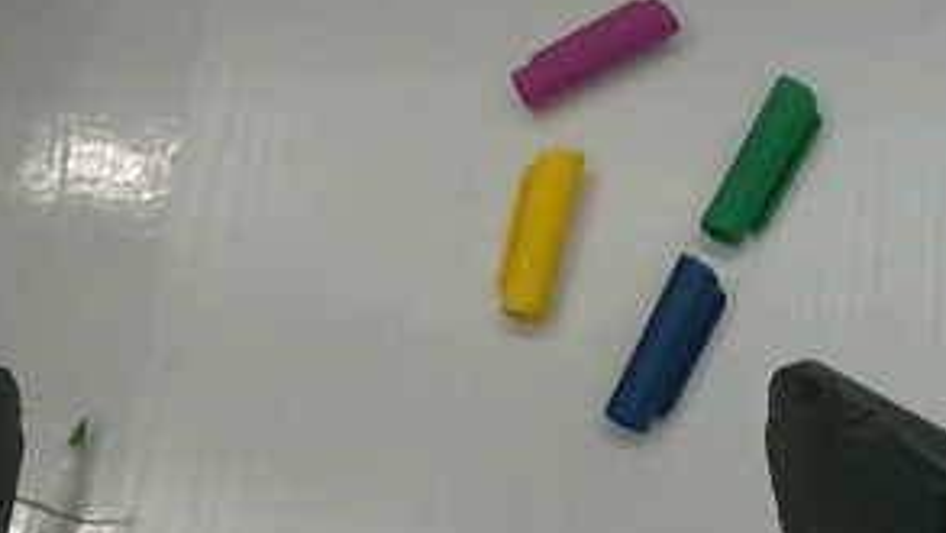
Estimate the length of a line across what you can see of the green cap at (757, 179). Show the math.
Physical size ≈ 4.3 cm
Opposite edges: (722, 244), (807, 88)
Apparent size = √((807 − 722)² + (244 − 88)²) = 178 px
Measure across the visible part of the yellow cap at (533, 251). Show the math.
Physical size ≈ 4.2 cm
Opposite edges: (518, 319), (558, 150)
Apparent size = √((558 − 518)² + (319 − 150)²) = 174 px
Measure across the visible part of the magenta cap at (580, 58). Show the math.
Physical size ≈ 4.3 cm
Opposite edges: (517, 94), (670, 10)
Apparent size = √((670 − 517)² + (94 − 10)²) = 175 px
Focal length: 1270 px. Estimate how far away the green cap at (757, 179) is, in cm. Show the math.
Distance from the camera = focal length × physical size ÷ apparent size = 1270 × 4.3 ÷ 178 = 30.7 cm
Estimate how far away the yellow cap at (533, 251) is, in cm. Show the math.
Distance from the camera = focal length × physical size ÷ apparent size = 1270 × 4.2 ÷ 174 = 30.7 cm
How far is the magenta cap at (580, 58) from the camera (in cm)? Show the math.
Distance from the camera = focal length × physical size ÷ apparent size = 1270 × 4.3 ÷ 175 = 31.2 cm
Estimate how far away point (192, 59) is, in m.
0.34
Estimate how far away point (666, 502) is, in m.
0.29
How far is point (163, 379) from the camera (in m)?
0.31
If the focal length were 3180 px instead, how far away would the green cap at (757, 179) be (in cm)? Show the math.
Distance from the camera = focal length × physical size ÷ apparent size = 3180 × 4.3 ÷ 178 = 76.8 cm
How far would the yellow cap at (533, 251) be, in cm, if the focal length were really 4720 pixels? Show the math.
Distance from the camera = focal length × physical size ÷ apparent size = 4720 × 4.2 ÷ 174 = 113.9 cm
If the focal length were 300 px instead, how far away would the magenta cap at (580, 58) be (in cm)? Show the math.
Distance from the camera = focal length × physical size ÷ apparent size = 300 × 4.3 ÷ 175 = 7.4 cm
